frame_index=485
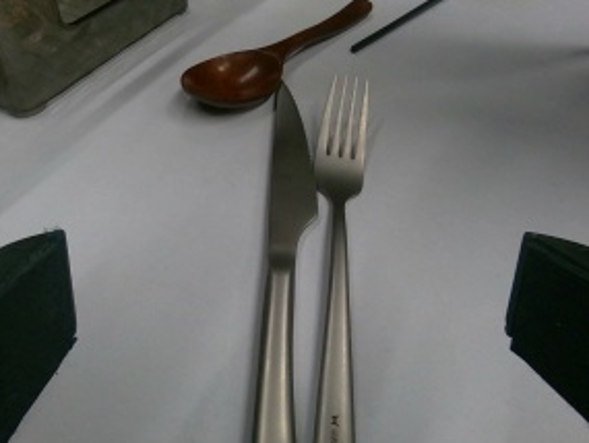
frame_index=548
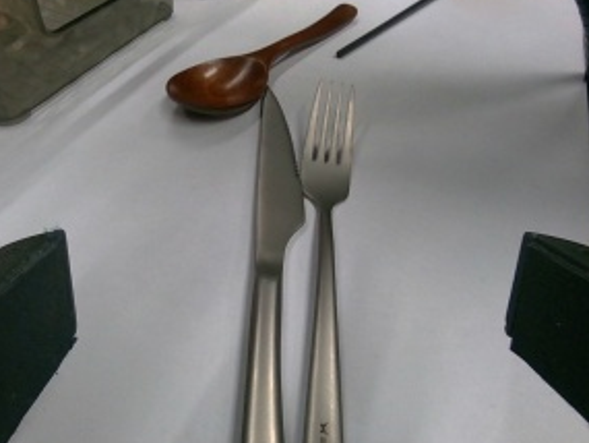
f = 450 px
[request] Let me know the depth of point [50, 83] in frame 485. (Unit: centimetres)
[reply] 21.0
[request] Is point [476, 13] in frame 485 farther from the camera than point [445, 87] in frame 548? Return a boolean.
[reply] True
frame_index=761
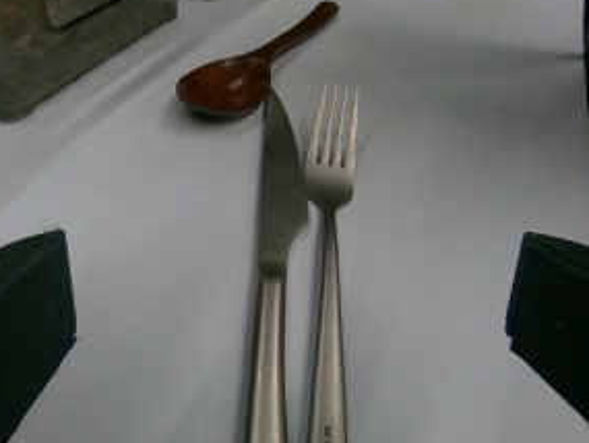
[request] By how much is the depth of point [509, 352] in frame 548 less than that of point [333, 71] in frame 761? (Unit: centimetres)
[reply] 11.4
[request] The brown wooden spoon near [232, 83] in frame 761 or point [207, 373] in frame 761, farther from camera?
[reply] brown wooden spoon near [232, 83] in frame 761
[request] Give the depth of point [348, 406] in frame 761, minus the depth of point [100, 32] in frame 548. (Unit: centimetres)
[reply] -8.9
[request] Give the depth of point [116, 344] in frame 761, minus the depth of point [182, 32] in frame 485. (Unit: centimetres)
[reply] -13.6
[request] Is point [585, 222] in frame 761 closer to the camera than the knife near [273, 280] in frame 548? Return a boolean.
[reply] False
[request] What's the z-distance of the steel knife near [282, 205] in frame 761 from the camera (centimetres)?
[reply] 19.4
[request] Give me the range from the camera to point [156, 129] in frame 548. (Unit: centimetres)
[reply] 21.9
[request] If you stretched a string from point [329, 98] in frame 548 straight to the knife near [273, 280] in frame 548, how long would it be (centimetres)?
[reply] 12.9
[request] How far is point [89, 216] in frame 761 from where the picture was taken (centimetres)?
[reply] 17.6
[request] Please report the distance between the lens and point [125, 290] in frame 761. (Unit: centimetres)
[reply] 15.7
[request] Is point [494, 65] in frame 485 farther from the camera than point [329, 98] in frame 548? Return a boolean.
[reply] True
